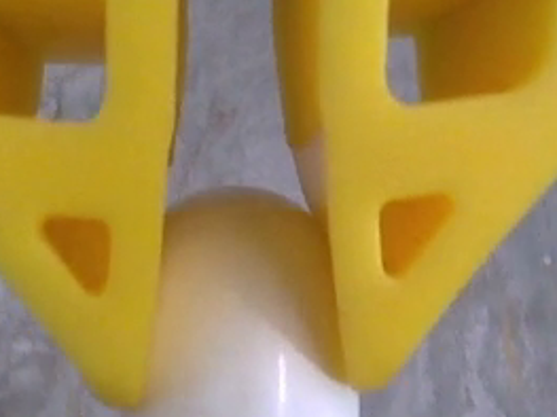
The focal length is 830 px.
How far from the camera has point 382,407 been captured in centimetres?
33.1

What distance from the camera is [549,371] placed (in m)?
0.335

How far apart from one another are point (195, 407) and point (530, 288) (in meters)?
0.309

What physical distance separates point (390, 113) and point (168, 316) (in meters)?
0.025

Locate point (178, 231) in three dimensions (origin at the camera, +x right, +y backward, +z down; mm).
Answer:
(-9, -71, 2)

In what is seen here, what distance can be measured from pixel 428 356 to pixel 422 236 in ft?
0.946

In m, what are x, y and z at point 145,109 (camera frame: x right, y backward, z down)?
(-0.009, -0.054, -0.006)

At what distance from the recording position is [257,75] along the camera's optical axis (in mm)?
405

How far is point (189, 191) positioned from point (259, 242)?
0.311m

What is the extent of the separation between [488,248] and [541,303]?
30.4cm

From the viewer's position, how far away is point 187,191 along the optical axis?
0.378 m

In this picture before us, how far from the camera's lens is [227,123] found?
393mm

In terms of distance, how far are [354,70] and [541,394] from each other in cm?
30.4

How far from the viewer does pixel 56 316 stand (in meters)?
0.060

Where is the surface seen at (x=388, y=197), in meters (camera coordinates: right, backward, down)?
(0.007, -0.058, -0.001)

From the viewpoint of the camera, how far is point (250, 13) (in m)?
0.421

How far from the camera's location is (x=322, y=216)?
65 mm

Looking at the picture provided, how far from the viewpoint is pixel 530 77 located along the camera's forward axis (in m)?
0.058
